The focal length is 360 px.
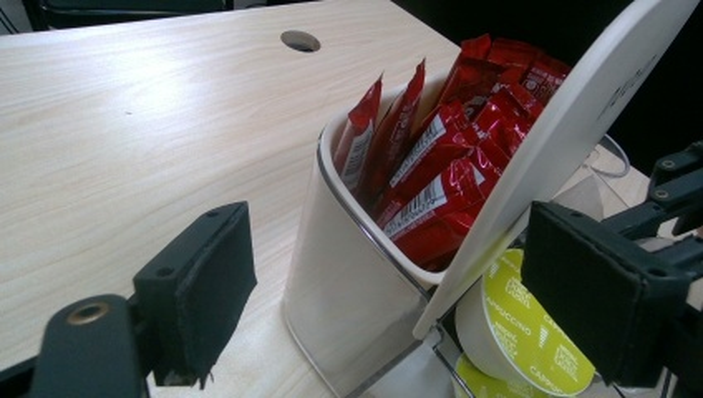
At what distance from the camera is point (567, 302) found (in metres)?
0.076

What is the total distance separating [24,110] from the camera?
268 millimetres

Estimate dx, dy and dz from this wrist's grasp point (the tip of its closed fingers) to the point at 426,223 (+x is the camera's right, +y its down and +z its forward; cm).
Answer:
(1.6, 0.0, 0.7)

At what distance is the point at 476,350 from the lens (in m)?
0.136

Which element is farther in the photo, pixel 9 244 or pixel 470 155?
pixel 9 244

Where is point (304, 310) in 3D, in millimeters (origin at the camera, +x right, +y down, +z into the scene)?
(-25, 58, 187)

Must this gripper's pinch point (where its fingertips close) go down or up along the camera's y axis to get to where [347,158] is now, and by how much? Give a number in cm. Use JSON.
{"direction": "up", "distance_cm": 2.1}

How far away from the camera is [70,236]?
0.219 metres

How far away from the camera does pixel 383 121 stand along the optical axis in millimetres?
144

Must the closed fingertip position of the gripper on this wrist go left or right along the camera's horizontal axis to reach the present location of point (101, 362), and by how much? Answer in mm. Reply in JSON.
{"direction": "left", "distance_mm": 45}

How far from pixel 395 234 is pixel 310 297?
0.064 metres

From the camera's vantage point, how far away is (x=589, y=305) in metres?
0.070

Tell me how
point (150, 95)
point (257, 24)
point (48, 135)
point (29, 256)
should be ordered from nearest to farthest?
point (29, 256), point (48, 135), point (150, 95), point (257, 24)

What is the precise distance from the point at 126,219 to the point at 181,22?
10.56 inches

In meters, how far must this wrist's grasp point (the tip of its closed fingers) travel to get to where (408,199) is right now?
0.037

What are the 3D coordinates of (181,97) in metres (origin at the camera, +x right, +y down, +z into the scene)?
(-0.153, -0.092, 0.322)

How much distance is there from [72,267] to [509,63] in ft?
0.881

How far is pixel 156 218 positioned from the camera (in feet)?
0.795

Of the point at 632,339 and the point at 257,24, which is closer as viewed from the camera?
the point at 632,339

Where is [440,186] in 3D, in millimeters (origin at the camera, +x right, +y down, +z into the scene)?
(29, -4, 118)

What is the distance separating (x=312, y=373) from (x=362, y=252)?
12.4cm

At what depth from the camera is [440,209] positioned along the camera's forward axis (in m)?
0.117

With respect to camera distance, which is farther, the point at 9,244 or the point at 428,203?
the point at 9,244

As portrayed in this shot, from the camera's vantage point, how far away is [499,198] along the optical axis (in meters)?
0.077

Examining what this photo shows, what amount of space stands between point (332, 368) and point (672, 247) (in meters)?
0.169

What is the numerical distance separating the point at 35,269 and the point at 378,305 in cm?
20.3

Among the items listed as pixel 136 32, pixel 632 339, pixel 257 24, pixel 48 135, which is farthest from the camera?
pixel 257 24
